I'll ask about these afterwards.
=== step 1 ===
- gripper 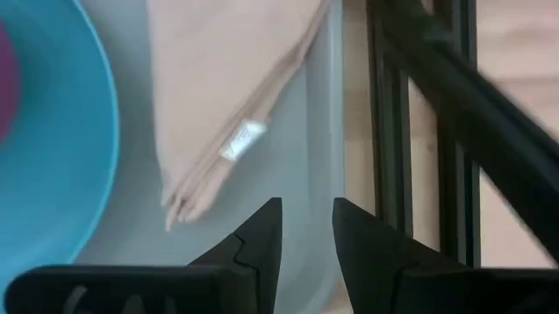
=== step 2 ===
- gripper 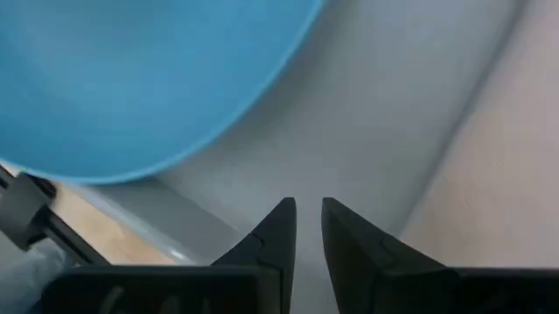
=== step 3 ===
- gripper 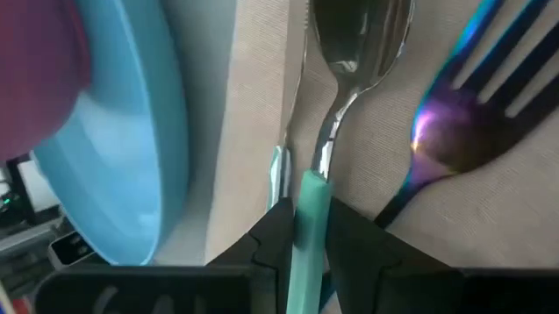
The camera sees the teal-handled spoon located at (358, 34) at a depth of 7.7 centimeters.
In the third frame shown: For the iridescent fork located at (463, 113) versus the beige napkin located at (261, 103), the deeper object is the beige napkin.
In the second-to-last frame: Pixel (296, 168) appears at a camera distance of 13.4 centimeters.
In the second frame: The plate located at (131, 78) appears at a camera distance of 14.3 centimeters.
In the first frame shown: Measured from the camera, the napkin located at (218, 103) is 19.4 centimeters away.
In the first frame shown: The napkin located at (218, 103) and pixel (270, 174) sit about 6.1 centimeters from each other.
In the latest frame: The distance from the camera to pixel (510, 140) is 6.4 centimeters.
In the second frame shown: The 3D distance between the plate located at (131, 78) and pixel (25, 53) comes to 6.2 centimeters.
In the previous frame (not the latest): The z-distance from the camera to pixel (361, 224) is 8.1 centimeters.
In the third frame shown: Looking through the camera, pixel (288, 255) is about 8.2 centimeters away.
